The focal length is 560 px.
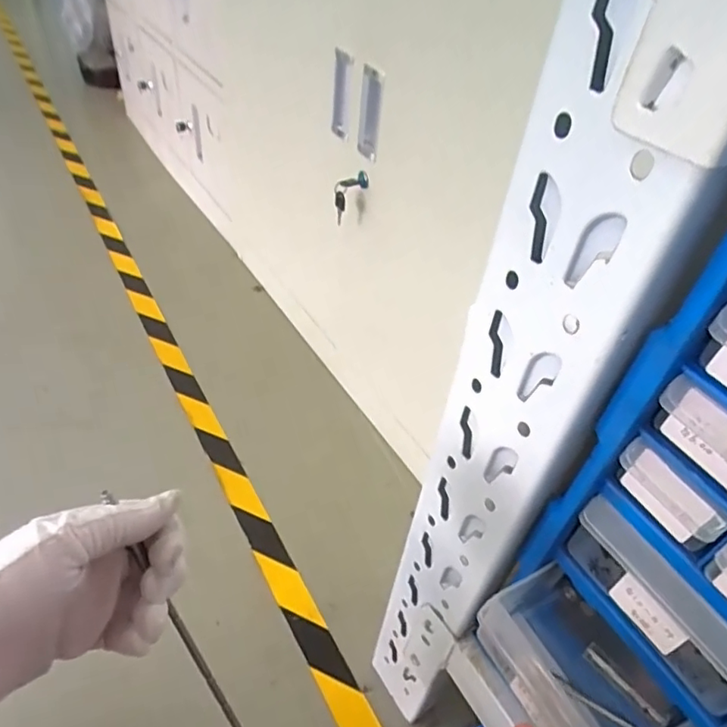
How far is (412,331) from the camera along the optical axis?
1337mm

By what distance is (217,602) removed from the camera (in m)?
0.71

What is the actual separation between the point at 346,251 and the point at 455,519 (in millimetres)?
917

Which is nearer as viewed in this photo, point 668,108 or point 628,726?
point 668,108

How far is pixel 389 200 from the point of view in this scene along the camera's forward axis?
42.43 inches

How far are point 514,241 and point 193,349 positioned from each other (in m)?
1.08

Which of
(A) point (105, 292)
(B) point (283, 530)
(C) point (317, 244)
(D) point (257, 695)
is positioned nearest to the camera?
(D) point (257, 695)

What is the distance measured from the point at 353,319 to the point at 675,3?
1.20 metres

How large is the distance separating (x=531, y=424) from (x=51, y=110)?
1.42 m

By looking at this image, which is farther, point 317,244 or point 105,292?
point 317,244

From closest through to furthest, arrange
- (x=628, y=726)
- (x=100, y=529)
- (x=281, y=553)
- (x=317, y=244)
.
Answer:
(x=100, y=529)
(x=628, y=726)
(x=281, y=553)
(x=317, y=244)

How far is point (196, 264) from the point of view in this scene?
4.071 ft

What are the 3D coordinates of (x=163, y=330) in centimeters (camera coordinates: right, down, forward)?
(-37.6, -6.2, 105.6)

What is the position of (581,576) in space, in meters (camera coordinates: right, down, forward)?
(0.132, 0.129, 0.339)

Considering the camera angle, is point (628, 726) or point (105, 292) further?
point (105, 292)

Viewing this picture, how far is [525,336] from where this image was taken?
0.28 meters

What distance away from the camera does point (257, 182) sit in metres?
1.14

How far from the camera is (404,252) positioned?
120.6 centimetres

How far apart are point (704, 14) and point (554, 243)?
0.10m

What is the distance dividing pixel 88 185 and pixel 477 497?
1147 mm

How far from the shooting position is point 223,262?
1174mm

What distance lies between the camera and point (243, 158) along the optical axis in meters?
1.10

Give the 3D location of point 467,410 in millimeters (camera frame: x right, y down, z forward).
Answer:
(65, 29, 350)
